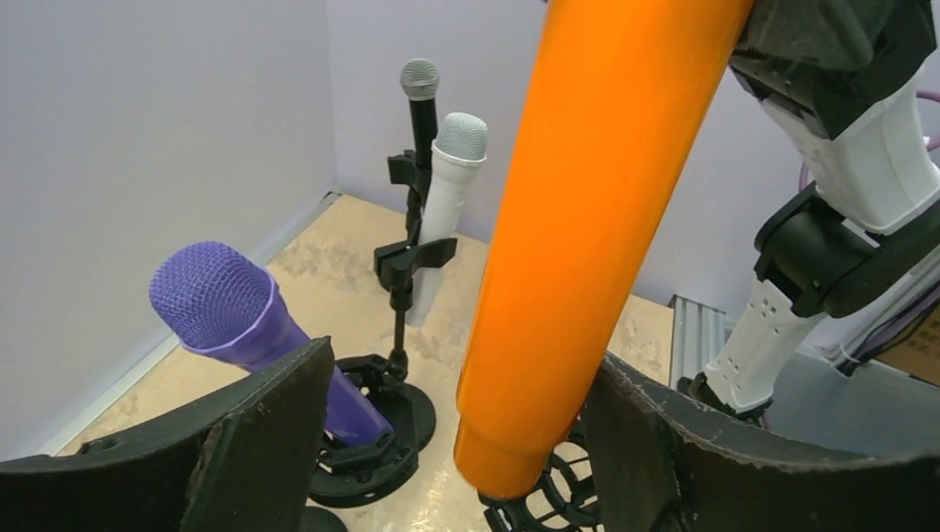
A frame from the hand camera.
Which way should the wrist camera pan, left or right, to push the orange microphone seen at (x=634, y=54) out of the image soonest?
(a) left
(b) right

(a)

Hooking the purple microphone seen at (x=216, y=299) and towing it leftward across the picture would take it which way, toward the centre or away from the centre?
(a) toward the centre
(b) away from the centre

(b)

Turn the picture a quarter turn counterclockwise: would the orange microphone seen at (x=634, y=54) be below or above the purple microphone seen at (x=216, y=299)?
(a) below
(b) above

(b)

